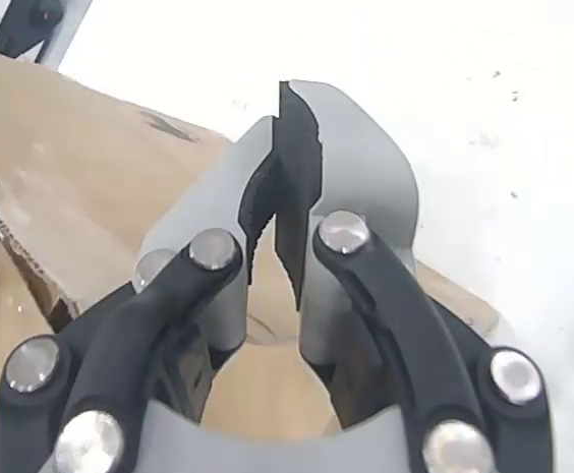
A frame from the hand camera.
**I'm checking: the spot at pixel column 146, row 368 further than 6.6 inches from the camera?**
No

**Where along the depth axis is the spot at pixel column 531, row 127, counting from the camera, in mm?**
About 297 millimeters

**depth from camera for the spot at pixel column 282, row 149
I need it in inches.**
About 4 inches

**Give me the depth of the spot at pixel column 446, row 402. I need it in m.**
About 0.07 meters

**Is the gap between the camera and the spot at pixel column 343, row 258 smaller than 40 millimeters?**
No

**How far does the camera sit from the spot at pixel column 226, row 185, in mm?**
About 101 millimeters

